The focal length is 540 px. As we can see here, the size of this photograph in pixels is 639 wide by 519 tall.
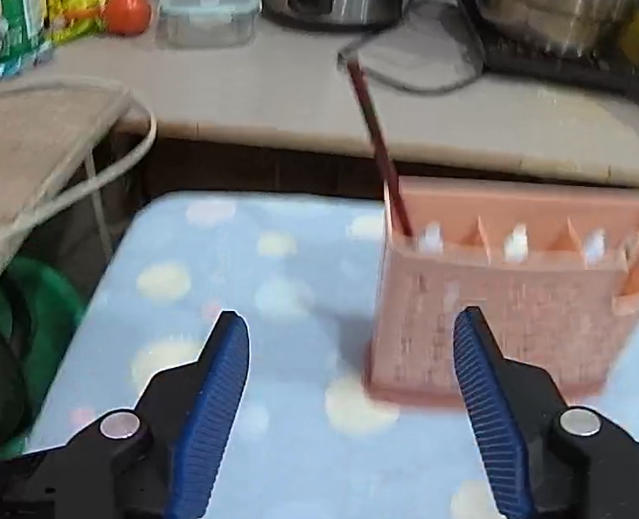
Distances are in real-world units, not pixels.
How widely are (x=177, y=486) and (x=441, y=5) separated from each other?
109.2 cm

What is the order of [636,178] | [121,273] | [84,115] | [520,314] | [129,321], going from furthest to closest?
[636,178]
[84,115]
[121,273]
[129,321]
[520,314]

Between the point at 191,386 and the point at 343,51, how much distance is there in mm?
718

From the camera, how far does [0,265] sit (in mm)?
364

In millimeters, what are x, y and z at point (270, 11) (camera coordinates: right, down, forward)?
(-90, -428, 864)

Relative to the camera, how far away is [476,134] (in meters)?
0.589

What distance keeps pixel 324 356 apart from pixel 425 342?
0.101 metres

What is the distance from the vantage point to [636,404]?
357mm

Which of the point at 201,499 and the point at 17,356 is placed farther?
the point at 17,356

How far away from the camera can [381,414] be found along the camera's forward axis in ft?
1.191

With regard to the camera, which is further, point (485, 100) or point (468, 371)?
point (485, 100)

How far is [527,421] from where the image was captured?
8.2 cm

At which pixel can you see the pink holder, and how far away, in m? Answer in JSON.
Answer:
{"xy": [510, 304], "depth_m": 0.292}

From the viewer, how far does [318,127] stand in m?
0.576

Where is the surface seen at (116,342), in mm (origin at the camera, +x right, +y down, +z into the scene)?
(-158, 68, 398)

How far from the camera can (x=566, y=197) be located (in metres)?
0.317

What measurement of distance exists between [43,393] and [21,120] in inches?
13.52

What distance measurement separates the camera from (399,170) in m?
0.607
